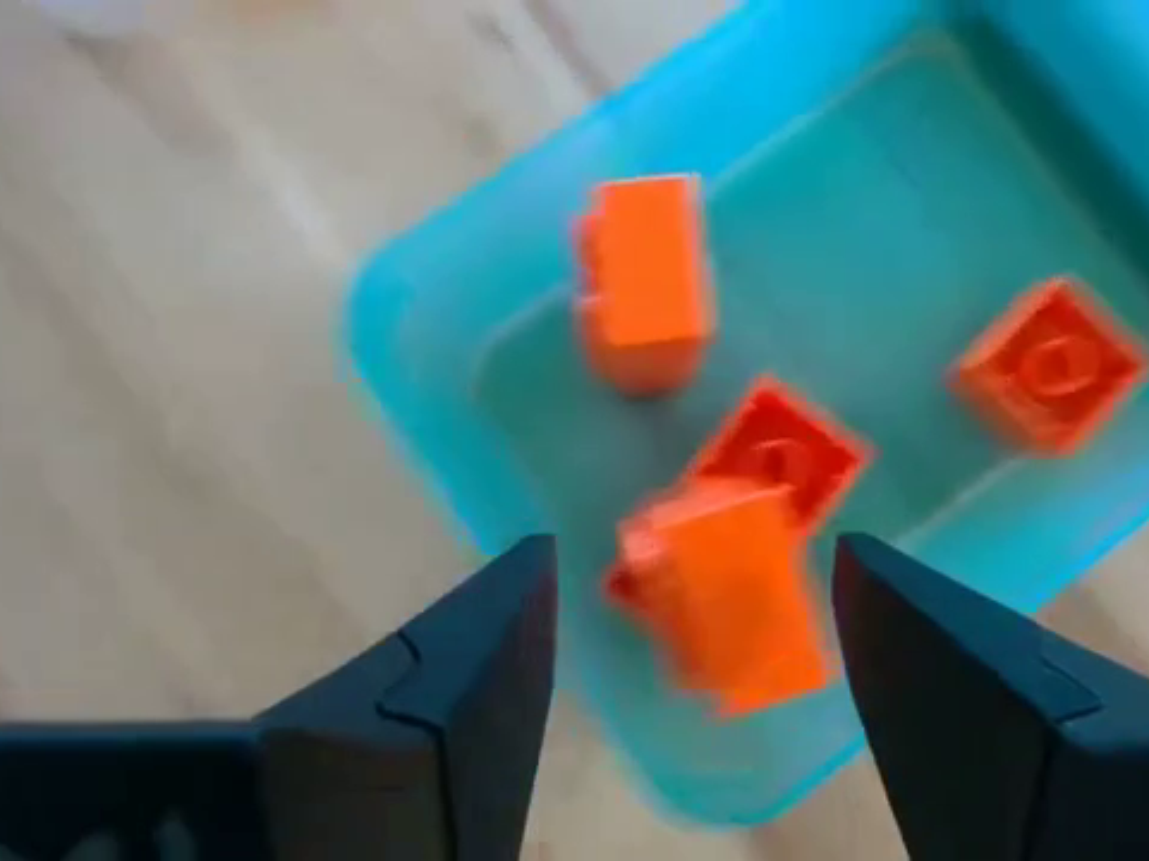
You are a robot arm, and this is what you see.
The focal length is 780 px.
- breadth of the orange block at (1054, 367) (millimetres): 35
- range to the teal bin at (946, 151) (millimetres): 216
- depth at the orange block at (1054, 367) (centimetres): 19.0
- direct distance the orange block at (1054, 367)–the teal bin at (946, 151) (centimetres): 6.9
